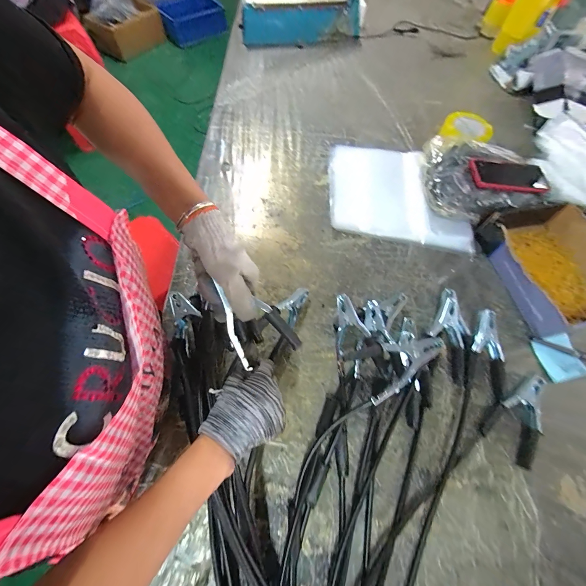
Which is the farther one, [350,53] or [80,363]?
[350,53]

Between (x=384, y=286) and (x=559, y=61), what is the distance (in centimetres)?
91.0

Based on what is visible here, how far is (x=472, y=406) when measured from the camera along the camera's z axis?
45.6 centimetres

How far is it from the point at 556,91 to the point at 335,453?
1020 millimetres

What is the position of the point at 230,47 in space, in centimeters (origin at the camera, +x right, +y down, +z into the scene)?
(-20.8, -81.2, 90.2)

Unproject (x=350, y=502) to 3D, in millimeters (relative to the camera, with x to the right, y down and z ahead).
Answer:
(83, 307, 397)

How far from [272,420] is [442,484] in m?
0.306

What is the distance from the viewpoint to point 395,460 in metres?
0.423

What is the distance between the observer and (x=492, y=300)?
53.7 cm

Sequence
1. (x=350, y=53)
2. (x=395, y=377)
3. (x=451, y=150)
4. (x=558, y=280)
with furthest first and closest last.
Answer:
(x=350, y=53) > (x=451, y=150) > (x=558, y=280) > (x=395, y=377)

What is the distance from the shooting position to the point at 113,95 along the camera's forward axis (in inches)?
11.68

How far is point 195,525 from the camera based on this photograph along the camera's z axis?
0.380 metres

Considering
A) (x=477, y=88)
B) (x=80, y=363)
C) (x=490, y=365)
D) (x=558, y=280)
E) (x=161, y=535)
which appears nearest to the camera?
(x=80, y=363)

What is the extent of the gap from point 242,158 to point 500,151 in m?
0.604

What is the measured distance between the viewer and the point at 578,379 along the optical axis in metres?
0.473

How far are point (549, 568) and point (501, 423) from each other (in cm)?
18.0

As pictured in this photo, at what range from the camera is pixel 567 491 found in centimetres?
41.3

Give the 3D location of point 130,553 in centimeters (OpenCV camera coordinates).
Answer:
(-13.5, 21.5, 22.5)

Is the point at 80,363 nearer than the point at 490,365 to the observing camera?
Yes

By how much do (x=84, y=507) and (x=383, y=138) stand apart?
2.856ft

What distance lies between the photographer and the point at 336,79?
83.6cm

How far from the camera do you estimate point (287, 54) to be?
88.9cm
